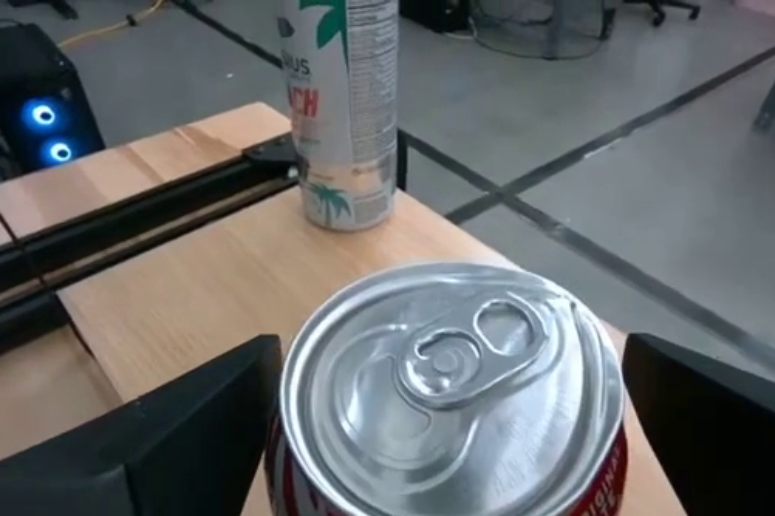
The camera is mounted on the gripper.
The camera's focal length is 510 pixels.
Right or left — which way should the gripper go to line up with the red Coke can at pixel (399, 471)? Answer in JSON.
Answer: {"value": "left"}
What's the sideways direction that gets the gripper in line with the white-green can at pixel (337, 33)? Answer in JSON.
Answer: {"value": "left"}
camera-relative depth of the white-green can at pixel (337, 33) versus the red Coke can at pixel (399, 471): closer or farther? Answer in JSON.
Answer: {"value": "farther"}
